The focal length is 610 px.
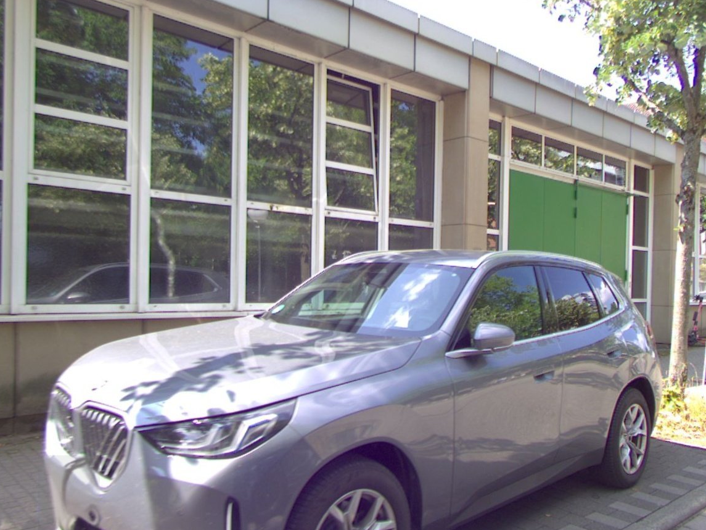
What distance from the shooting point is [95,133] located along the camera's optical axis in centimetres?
643

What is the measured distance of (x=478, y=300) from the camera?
3.34 m

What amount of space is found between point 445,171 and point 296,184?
2666mm

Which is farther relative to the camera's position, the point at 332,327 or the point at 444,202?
the point at 444,202

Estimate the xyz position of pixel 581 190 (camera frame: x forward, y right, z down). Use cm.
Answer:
(1222, 446, -140)

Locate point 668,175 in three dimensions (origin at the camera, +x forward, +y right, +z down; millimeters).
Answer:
(14320, 7204, -1957)

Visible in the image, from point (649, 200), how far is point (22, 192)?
13.5 m

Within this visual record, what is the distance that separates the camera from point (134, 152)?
20.4 ft

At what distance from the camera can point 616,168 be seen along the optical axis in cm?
1554

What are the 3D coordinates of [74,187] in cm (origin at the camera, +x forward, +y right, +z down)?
(578, -266, -71)

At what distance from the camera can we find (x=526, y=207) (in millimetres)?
10976

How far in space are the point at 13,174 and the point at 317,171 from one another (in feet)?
11.7

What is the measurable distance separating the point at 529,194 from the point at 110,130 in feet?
24.1

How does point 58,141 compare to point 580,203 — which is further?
point 580,203

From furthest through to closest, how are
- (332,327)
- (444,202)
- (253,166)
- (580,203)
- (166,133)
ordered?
(580,203) > (444,202) > (253,166) > (166,133) > (332,327)

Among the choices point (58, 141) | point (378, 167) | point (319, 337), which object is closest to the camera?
point (319, 337)

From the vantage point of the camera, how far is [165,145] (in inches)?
273

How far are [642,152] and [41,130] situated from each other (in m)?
12.1

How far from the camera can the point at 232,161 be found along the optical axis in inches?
270

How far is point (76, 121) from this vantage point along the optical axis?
599 centimetres

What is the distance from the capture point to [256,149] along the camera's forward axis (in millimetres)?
7417

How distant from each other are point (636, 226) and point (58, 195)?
1200 cm
